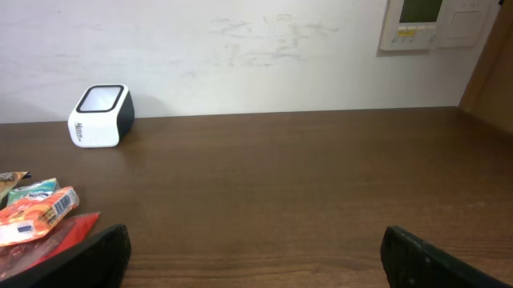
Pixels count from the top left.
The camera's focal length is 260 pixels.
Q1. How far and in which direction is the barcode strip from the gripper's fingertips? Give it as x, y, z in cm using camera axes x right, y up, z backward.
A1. -20.9, -3.3, -18.5

